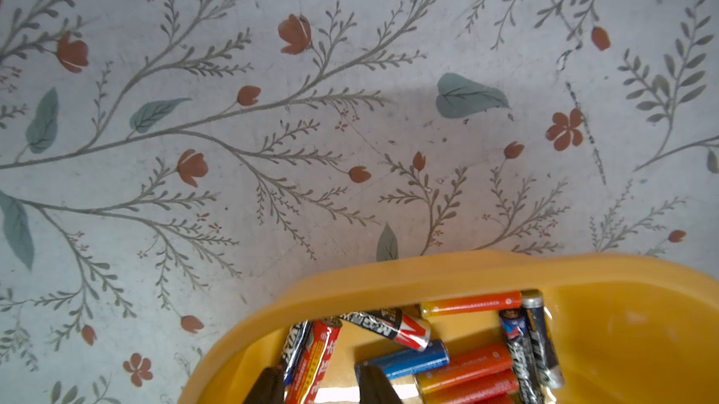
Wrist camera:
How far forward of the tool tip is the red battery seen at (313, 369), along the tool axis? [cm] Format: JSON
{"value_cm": 2.4}

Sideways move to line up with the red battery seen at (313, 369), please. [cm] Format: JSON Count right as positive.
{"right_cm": -0.8}

